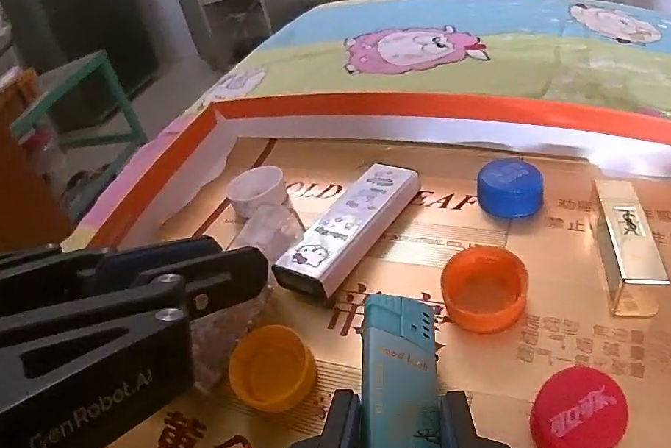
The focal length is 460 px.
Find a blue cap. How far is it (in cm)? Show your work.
Location: (507, 182)
Opposite edges: (477, 188), (542, 188)
Size in pixels = 542 - 477 = 65 px
Real size ≈ 2.8 cm
Distance = focal length * real size / size in pixels = 460 * 2.8 / 65 = 19.8 cm
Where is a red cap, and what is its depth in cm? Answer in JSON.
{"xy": [580, 407], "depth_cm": 12.0}
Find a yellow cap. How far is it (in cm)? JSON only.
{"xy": [270, 368], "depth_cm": 15.1}
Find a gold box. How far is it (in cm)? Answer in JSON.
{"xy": [630, 255], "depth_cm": 14.3}
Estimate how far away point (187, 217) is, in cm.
22.5
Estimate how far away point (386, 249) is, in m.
0.185
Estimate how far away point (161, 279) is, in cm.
11.4
